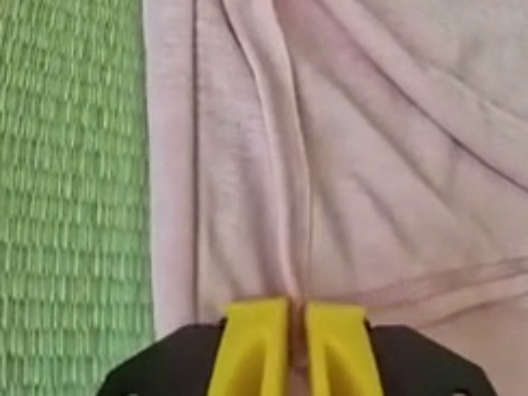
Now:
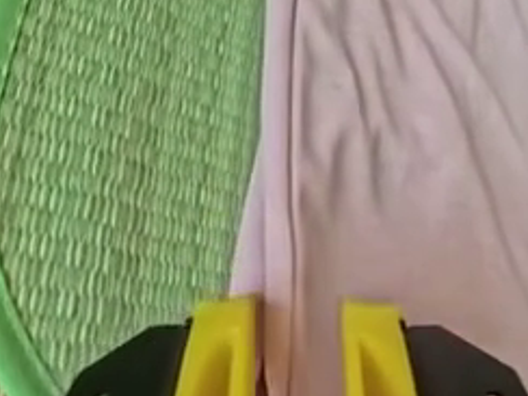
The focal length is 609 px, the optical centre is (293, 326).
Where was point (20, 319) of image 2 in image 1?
out of view
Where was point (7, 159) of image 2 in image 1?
out of view
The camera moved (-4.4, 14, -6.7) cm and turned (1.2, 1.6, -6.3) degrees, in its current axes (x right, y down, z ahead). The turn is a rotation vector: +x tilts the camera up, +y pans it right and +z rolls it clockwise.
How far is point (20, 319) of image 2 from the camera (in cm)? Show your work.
Same point in image 1: out of view, so can't triangulate
Depth ≈ 20.3 cm
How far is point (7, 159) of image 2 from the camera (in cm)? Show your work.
Same point in image 1: out of view, so can't triangulate
Depth ≈ 20.2 cm
